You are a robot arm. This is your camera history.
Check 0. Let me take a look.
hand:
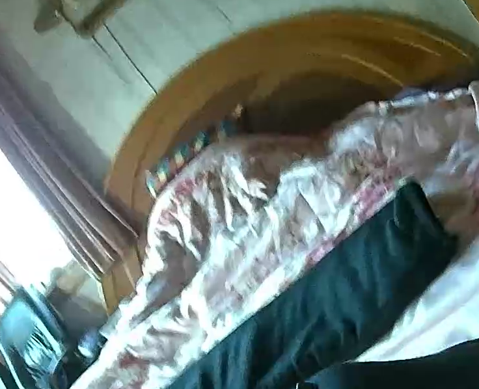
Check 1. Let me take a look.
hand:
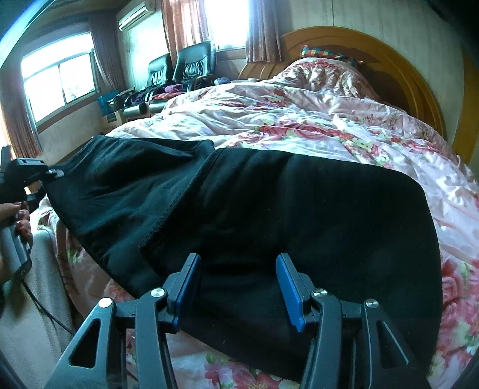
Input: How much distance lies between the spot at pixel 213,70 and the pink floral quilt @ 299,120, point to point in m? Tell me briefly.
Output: Around 1.79 metres.
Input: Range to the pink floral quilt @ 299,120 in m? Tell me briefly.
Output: About 0.40 metres.
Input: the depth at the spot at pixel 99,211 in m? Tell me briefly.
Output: Roughly 0.20 metres from the viewpoint.
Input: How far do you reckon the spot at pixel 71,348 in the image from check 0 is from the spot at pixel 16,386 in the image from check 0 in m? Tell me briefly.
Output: I'd say 0.67 metres.
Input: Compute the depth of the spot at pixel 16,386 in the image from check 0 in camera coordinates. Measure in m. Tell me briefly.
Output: 2.11 metres.
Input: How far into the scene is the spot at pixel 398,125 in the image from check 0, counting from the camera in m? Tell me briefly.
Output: It's roughly 0.65 metres from the lens.
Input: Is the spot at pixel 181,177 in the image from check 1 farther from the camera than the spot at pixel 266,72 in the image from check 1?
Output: No.
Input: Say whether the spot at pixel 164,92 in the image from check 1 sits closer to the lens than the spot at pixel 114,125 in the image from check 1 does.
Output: Yes.
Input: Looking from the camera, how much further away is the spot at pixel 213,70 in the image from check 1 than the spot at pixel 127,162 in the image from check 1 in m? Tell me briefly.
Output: Approximately 1.32 metres.
